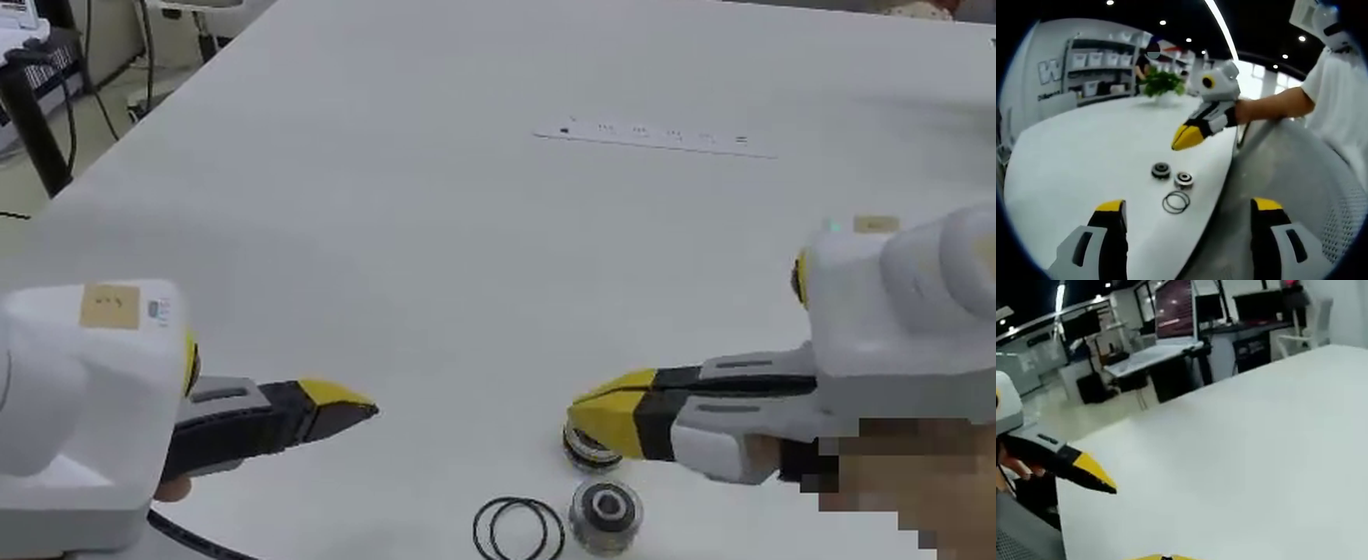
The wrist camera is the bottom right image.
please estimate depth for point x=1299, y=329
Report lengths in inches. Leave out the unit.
67.0

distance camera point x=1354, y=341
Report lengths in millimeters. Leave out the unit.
1263

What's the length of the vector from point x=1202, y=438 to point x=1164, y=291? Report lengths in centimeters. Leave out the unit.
59.1

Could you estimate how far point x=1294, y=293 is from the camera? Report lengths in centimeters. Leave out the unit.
165.1

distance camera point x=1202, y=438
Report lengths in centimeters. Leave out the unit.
40.1

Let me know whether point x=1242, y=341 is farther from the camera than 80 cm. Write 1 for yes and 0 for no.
1

